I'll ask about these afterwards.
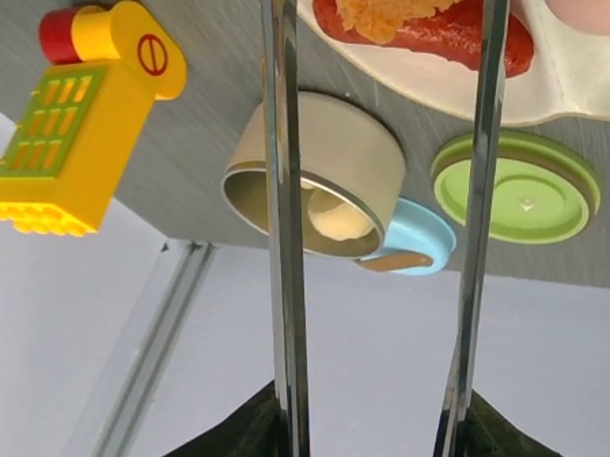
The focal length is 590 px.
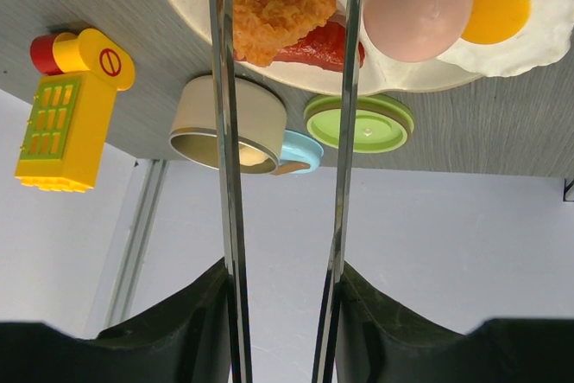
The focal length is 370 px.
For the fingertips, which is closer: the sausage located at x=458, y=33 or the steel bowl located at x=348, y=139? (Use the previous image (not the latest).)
sausage
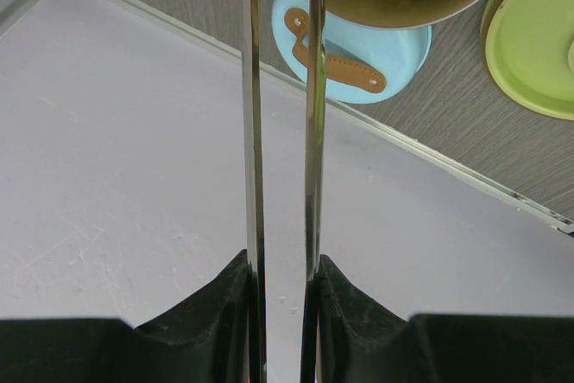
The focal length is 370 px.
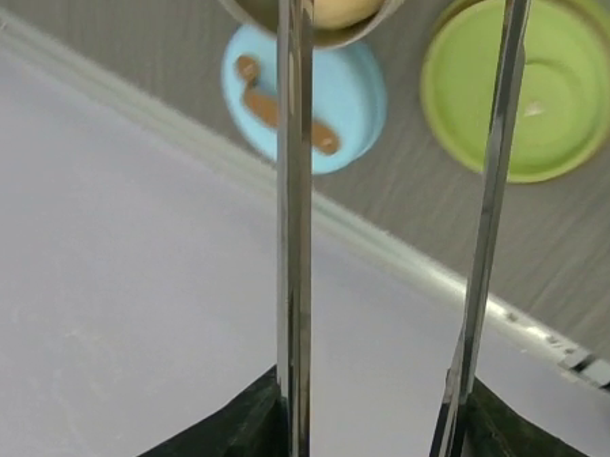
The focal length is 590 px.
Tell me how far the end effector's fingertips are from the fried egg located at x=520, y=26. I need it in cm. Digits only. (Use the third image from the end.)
16.0
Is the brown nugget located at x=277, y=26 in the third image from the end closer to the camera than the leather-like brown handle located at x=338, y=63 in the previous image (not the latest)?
Yes.
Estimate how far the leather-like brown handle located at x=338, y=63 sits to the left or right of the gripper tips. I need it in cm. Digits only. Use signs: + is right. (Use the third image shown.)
3.6
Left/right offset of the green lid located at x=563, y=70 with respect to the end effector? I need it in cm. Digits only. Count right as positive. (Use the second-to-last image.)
15.4
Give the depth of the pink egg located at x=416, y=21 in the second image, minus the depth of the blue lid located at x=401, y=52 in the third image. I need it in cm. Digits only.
-6.8
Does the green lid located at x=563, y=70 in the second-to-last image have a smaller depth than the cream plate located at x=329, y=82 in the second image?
Yes.
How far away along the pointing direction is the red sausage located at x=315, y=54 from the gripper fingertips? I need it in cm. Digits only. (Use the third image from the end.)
14.2
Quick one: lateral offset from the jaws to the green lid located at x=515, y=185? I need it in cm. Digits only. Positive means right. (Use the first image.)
9.1
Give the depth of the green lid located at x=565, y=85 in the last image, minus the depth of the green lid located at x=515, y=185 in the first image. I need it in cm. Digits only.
-7.8
